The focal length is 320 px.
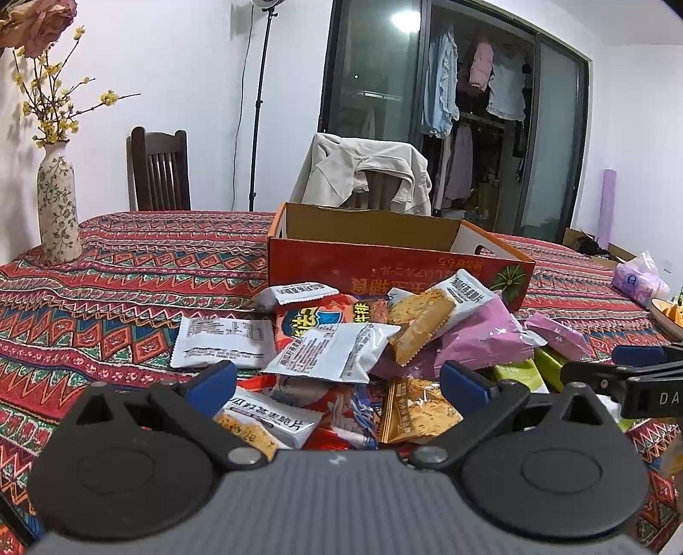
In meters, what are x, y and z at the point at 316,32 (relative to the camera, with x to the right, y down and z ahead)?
(-0.142, -1.575, 1.539)

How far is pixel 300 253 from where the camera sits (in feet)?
1.041

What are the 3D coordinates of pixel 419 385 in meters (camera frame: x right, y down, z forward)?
(0.057, 0.072, 0.214)

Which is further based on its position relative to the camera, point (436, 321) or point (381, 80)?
point (381, 80)

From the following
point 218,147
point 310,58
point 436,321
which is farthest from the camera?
point 310,58

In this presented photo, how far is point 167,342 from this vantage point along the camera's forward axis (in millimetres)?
246

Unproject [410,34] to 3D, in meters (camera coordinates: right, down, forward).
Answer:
(0.499, -1.748, 1.693)

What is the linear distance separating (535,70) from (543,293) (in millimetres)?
2532

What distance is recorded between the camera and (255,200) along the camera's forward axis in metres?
1.836

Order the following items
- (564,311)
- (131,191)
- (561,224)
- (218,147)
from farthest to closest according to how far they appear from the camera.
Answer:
(561,224) > (218,147) > (131,191) > (564,311)

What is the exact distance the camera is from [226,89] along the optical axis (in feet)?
4.602

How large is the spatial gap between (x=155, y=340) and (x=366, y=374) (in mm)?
198

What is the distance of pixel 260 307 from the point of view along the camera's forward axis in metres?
0.297

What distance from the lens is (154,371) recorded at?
0.211 meters

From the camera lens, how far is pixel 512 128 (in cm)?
323.2

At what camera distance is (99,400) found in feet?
0.233

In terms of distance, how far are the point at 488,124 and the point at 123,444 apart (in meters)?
4.010

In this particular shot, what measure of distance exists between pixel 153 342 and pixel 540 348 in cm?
34.8

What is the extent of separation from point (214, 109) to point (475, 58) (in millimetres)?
2283

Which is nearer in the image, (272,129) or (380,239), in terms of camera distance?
(380,239)

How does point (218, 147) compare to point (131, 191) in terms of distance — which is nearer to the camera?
point (131, 191)

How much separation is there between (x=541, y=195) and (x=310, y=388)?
287.8cm

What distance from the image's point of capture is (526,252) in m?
0.693
